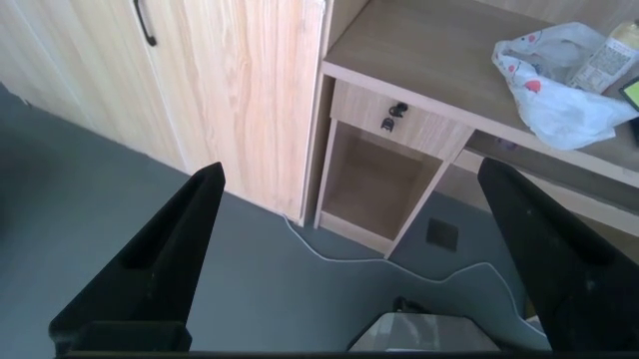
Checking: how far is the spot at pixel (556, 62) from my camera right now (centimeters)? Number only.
68.7
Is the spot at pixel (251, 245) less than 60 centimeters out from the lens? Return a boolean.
False
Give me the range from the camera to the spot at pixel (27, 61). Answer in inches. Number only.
43.0
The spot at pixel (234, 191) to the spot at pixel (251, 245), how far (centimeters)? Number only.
20.1
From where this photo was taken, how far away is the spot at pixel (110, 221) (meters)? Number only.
1.124
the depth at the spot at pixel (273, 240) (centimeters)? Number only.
116.0
